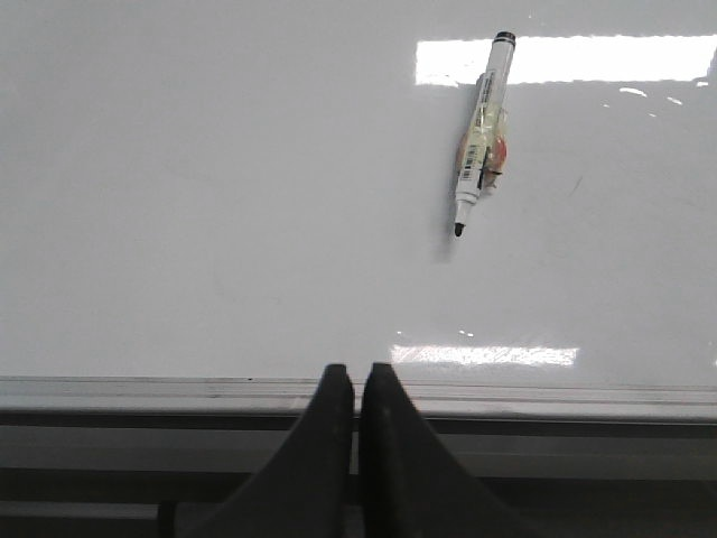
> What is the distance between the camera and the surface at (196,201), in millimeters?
The surface at (196,201) sits about 350 mm away.
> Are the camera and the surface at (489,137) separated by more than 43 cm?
nope
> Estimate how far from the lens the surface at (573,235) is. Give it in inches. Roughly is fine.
That's 14 in.
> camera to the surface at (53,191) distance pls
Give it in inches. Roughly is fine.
The depth is 14 in.
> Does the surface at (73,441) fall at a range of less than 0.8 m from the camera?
yep
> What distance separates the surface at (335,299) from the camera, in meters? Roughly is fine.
0.33 m from the camera.
